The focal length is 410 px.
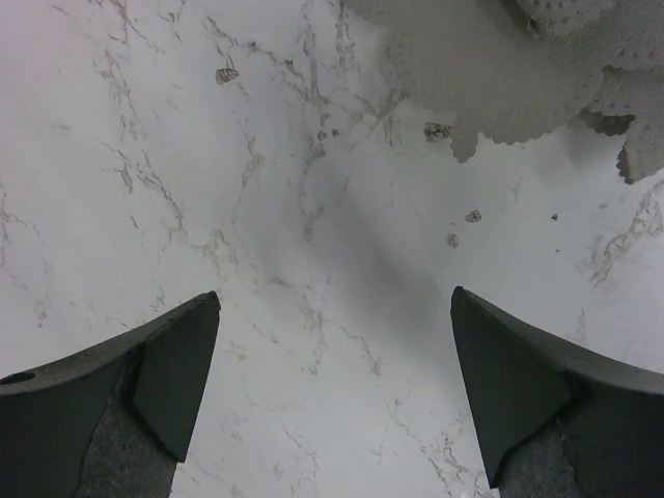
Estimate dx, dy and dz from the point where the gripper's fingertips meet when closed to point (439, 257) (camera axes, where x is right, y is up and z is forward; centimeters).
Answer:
(4.1, 1.6, 1.0)

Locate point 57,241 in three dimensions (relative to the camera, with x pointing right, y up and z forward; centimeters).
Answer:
(-15.1, 0.5, 21.8)

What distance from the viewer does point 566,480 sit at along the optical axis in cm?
7.6

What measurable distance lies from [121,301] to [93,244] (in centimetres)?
3.4

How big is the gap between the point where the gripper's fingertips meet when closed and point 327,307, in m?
0.034

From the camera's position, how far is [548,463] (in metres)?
0.081

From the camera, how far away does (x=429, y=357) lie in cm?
17.6

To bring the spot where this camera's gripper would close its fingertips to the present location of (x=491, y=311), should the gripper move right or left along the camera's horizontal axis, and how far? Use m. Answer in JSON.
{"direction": "right", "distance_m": 0.046}

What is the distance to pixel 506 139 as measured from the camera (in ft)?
0.380

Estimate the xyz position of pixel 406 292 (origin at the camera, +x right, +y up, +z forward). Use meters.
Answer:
(0.028, -0.017, 0.169)

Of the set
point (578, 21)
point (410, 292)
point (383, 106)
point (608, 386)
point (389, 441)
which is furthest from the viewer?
point (389, 441)

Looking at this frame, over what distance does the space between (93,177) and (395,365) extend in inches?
6.64

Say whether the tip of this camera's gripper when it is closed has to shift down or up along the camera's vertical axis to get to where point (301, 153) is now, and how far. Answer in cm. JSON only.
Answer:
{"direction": "up", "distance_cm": 5.7}

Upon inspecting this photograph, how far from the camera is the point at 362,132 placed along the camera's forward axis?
0.496 feet

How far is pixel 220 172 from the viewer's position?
0.175 meters

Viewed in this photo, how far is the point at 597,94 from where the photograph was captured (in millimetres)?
113

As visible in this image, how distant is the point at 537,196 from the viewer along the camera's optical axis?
0.141 m

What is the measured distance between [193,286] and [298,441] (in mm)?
99

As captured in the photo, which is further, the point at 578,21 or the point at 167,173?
the point at 167,173

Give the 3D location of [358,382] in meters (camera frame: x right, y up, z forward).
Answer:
(0.010, -0.062, 0.192)

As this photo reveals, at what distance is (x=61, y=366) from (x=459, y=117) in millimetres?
118

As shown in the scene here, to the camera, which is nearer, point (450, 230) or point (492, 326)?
point (492, 326)

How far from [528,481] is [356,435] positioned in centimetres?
12.5

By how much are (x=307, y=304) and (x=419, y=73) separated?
0.351 feet

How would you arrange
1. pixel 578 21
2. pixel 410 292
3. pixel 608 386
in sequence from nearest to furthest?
pixel 608 386, pixel 578 21, pixel 410 292

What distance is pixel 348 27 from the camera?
0.461ft

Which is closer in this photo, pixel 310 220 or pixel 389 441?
pixel 310 220
